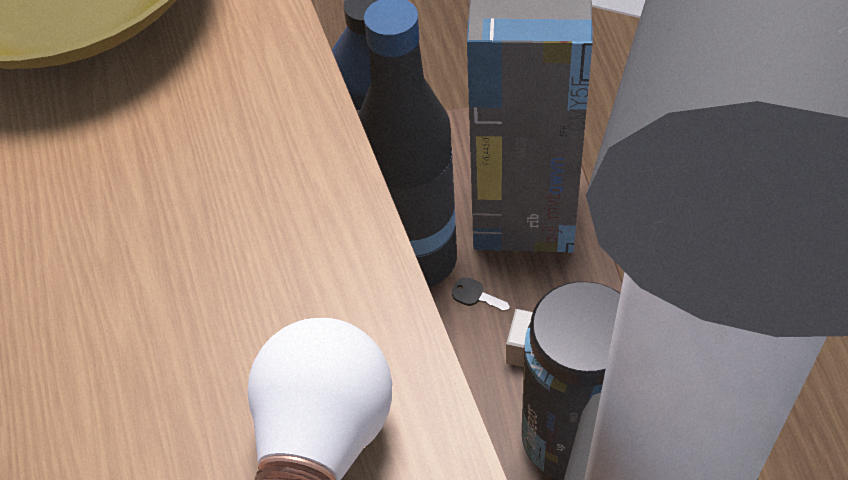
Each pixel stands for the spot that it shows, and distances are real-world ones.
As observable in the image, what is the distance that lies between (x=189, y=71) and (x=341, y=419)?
0.684 ft

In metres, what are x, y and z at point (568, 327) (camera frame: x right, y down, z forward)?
(0.078, 0.047, 0.618)

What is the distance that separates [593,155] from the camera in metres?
1.916

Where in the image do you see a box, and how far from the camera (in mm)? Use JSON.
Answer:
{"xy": [527, 120], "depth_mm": 704}

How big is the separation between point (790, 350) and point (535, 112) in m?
0.394

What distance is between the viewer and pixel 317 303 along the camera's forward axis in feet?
1.386

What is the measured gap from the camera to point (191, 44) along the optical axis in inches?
19.97

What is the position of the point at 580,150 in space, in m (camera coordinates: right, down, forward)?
(0.099, -0.057, 0.723)

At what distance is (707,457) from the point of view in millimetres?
374

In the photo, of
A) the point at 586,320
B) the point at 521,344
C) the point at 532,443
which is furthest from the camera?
the point at 521,344

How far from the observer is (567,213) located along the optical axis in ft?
2.550

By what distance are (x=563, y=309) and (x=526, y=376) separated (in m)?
0.049

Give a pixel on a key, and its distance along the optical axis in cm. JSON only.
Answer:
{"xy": [475, 294], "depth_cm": 79.4}

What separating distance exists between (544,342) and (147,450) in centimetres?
27.4

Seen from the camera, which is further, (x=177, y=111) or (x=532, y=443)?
(x=532, y=443)

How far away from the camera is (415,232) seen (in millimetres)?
748

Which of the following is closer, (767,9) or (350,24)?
(767,9)

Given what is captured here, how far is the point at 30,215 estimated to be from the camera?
0.455 metres

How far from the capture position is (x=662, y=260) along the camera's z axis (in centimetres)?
27.4
